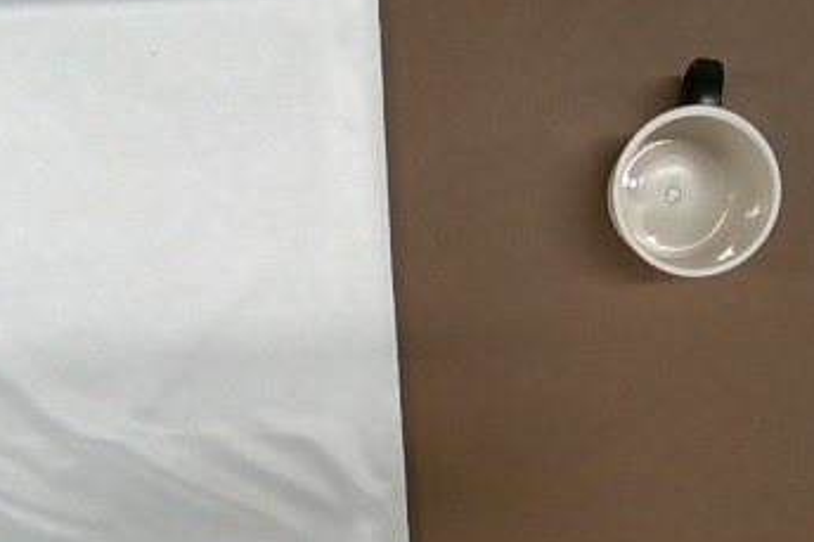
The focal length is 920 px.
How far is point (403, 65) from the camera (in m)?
0.589
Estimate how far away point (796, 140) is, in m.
0.593
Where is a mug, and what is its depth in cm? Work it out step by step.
Pixel: (694, 192)
Edge pixels: (644, 260), (749, 123)
Size in the image = √((749 - 644)² + (260 - 123)²) = 173 px
Real size ≈ 10.7 cm
Depth = focal length × real size / size in the image = 920 × 10.7 / 173 = 56.9 cm
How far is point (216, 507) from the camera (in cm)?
62.3
